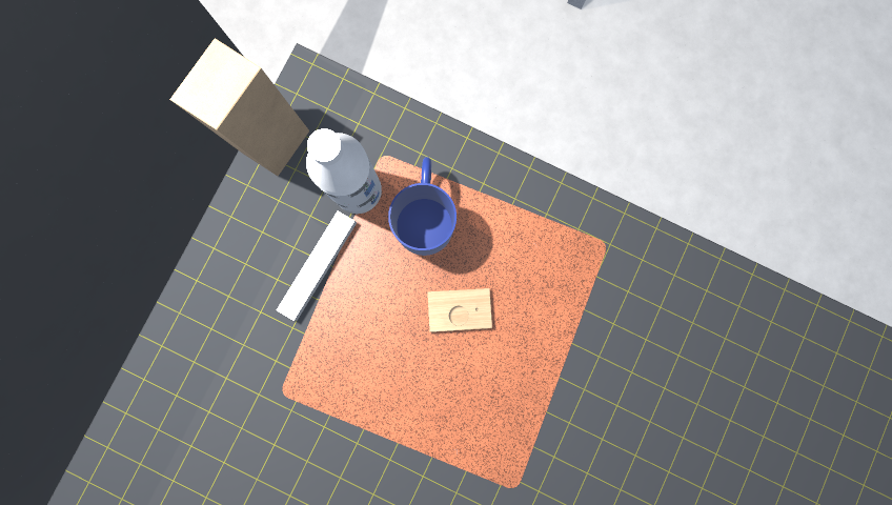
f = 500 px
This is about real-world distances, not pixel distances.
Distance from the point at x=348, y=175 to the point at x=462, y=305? Approx. 21.9 cm.
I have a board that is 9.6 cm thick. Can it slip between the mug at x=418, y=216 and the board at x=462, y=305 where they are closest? No.
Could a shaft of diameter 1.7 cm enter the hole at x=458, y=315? Yes.
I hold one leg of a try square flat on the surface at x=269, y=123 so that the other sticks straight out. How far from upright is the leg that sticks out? Approx. 90°.
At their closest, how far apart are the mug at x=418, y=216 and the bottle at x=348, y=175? Approx. 2.9 cm.
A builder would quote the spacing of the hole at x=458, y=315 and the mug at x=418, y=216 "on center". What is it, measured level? Approx. 11.8 cm.
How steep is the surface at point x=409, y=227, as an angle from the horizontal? Approx. 0°.
